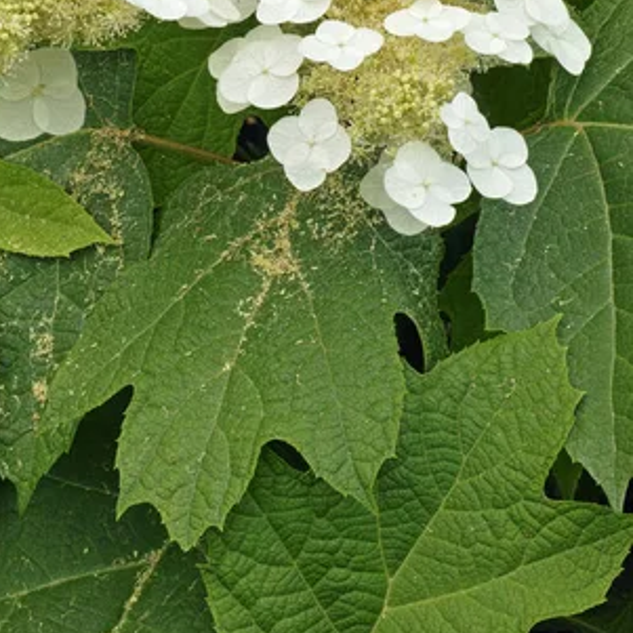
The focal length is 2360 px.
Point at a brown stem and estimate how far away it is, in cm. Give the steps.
Pixel: (179, 148)
Edges: (131, 135), (236, 162)
Span in pixels = √((236 - 131)² + (162 - 135)²) = 108 px
True span ≈ 3.3 cm
Depth = focal length × true span / span in pixels = 2360 × 3.3 / 108 = 72.1 cm
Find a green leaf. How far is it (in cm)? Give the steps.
Pixel: (251, 343)
Edges: (120, 457), (381, 230)
Span in pixels = √((381 - 120)² + (457 - 230)²) = 346 px
True span ≈ 9.7 cm
Depth = focal length × true span / span in pixels = 2360 × 9.7 / 346 = 66.2 cm
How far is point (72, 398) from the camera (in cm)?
66.3
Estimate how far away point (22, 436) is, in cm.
66.7
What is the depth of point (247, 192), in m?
0.696
